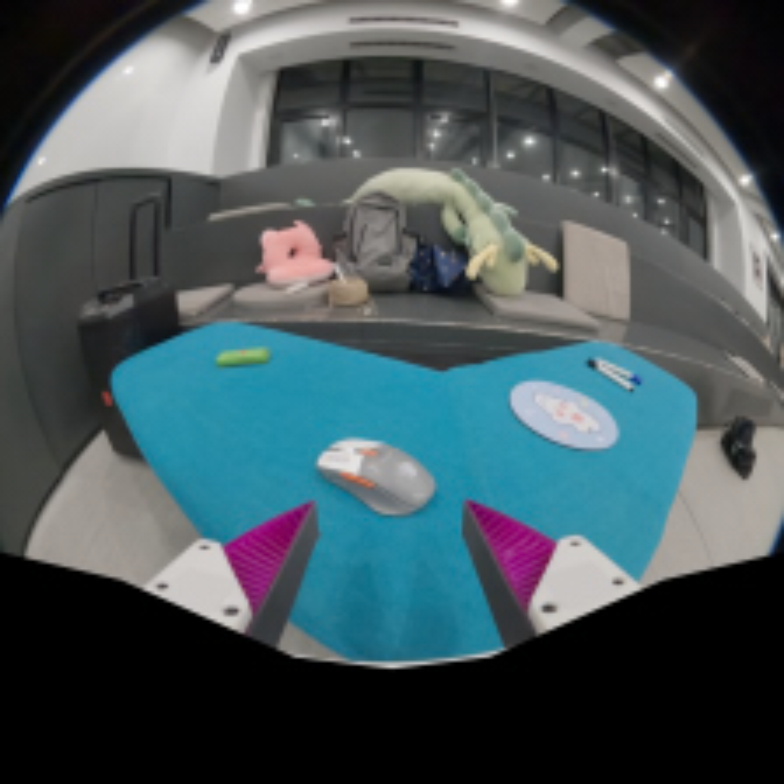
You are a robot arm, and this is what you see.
**Question:** Along the camera's left-right direction, which way would the green plush dinosaur @ (502, 257) have to move to get closer to the pink plush toy @ (288, 257): left or right?
**Answer:** left

**Question:** From the camera's view, can you rule out the pink plush toy @ (288, 257) being to the left of the green plush dinosaur @ (502, 257)?
**Answer:** no

**Question:** Should the photographer's focus distance for the pink plush toy @ (288, 257) be set nearer or farther compared with that for the small grey mouse @ (383, 477)?
**Answer:** farther

**Question:** When painting this scene from back to front, would the pink plush toy @ (288, 257) be painted after the small grey mouse @ (383, 477)?
**Answer:** no

